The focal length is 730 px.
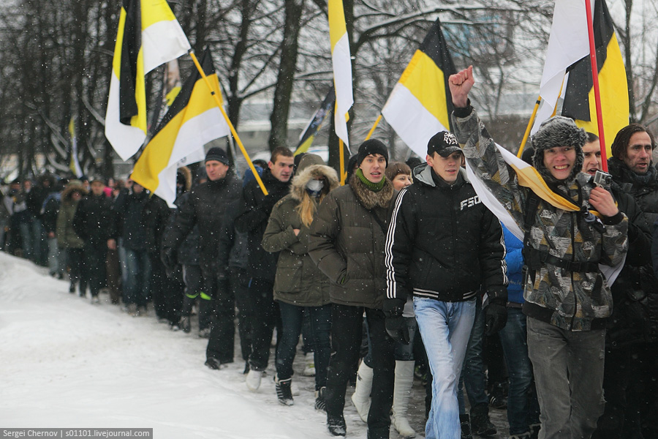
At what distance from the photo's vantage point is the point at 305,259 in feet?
19.6

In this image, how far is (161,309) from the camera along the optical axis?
10.4m

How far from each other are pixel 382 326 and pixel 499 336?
863 mm

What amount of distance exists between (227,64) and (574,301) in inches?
595

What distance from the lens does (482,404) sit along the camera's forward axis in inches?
212

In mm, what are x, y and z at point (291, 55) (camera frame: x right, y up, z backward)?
(-717, 3111, -13945)

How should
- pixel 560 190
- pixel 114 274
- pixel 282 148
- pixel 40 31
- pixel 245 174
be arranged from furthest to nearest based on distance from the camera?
pixel 40 31
pixel 114 274
pixel 245 174
pixel 282 148
pixel 560 190

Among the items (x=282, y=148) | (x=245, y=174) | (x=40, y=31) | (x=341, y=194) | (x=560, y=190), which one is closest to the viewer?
(x=560, y=190)

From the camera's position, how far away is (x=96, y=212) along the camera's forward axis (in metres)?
11.8

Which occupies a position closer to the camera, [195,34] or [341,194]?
[341,194]

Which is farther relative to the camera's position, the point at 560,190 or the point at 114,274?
the point at 114,274

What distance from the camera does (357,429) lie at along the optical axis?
5.40 meters

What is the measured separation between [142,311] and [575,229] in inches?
338

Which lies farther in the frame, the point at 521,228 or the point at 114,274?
the point at 114,274

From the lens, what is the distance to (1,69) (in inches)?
947

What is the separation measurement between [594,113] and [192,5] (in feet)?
42.6

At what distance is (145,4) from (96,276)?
596cm

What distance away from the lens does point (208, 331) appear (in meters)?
9.34

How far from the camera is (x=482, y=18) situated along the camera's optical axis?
14984mm

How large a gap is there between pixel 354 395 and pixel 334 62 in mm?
2865

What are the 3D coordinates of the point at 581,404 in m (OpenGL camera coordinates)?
(1.35, -0.99, -3.91)

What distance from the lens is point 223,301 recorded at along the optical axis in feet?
24.7

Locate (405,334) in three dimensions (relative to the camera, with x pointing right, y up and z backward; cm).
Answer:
(47, -71, -449)
